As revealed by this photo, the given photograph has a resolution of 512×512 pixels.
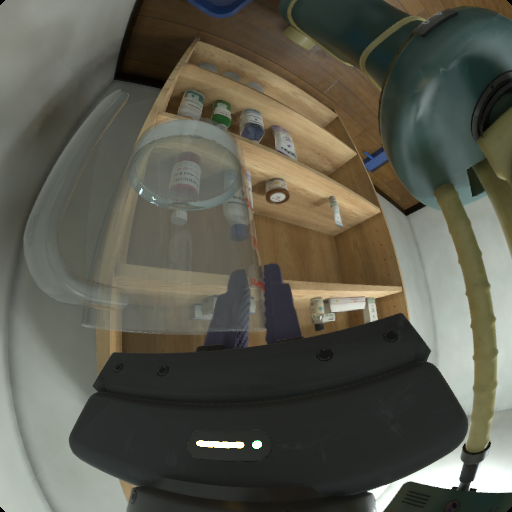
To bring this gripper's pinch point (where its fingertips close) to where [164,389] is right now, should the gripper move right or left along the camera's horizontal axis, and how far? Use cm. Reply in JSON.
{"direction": "left", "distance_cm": 2.8}

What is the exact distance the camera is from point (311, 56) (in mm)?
737

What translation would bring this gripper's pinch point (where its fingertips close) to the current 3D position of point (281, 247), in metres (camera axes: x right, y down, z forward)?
(0.093, -0.048, 0.640)

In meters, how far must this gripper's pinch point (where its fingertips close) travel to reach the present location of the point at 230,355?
0.092

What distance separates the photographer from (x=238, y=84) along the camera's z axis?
0.575m

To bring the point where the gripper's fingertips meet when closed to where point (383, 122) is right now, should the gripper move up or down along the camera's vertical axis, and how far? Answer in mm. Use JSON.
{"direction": "up", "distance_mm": 180}

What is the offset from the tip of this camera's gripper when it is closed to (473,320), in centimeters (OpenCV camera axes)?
(33.3, 8.3, 4.8)

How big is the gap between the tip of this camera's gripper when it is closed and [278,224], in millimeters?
692

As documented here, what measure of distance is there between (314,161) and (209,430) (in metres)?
1.105

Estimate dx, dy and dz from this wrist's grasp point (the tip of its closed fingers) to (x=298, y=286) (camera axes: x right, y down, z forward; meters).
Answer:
(0.078, 0.040, 0.242)

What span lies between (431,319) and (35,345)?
291.6 centimetres

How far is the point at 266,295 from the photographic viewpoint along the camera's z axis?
0.112 metres

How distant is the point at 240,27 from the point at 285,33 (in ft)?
0.703

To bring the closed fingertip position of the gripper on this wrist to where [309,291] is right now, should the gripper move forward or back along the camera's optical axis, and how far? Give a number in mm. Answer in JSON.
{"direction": "forward", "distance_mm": 266}

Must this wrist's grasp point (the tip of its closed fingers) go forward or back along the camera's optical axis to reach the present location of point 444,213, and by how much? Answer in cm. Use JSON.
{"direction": "forward", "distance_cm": 11.3}

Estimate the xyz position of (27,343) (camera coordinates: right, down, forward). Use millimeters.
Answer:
(-569, 218, 285)

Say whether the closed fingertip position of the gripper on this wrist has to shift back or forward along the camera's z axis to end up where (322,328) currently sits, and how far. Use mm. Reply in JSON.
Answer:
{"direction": "forward", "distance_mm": 332}

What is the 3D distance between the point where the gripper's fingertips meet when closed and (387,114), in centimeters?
23.5

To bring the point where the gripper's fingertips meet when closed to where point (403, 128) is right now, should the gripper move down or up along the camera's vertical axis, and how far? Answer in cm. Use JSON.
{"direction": "up", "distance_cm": 16.1}

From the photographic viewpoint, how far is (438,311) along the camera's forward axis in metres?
1.734
